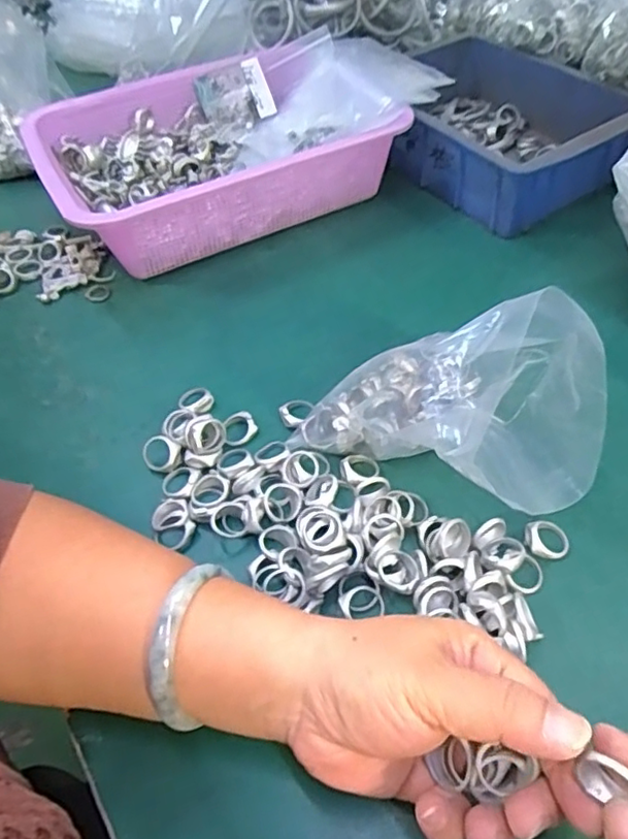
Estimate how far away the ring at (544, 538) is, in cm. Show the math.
Opposite edges: (524, 542), (569, 542)
Actual size ≈ 2.5 cm
Apparent size = 569 - 524 = 45 px
Focal length ≈ 600 px
Distance from the camera = focal length * actual size / apparent size = 600 * 2.5 / 45 = 33.3 cm
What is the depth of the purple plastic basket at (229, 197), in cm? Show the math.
Opposite edges: (66, 223), (409, 108)
Actual size ≈ 33.5 cm
Apparent size = sqrt((409 - 66)^2 + (223 - 108)^2) = 362 px
Distance from the camera = focal length * actual size / apparent size = 600 * 33.5 / 362 = 55.5 cm
